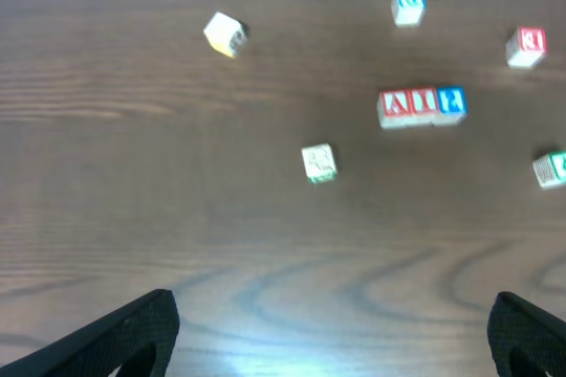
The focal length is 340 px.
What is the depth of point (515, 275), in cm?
35.9
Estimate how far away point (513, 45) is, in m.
0.40
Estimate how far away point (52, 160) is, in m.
0.38
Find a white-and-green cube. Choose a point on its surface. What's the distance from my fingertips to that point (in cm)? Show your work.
Where the fingertips would meet: pixel (327, 309), depth ≈ 9.5 cm
White-and-green cube: pixel (557, 167), depth ≈ 35.4 cm
Forward = object depth - fingertip depth = 35.4 - 9.5 = 25.9 cm
Right of the fingertips ≈ 23.8 cm
Down from the fingertips ≈ -5.7 cm
Total distance = √(forward² + right² + down²) = √(25.9² + 23.8² + (-5.7)²) = 35.6 cm
